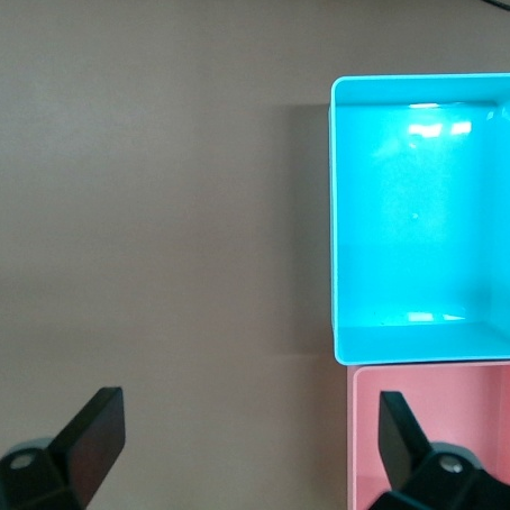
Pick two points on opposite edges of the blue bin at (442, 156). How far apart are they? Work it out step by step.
Real size ~ 32.2 cm
Opposite edges: (441, 75), (445, 360)
Apparent size = sqrt((445 - 441)**2 + (360 - 75)**2) = 285 px
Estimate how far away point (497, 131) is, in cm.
56.4
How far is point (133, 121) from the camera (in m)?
0.557
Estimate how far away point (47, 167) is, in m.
0.563
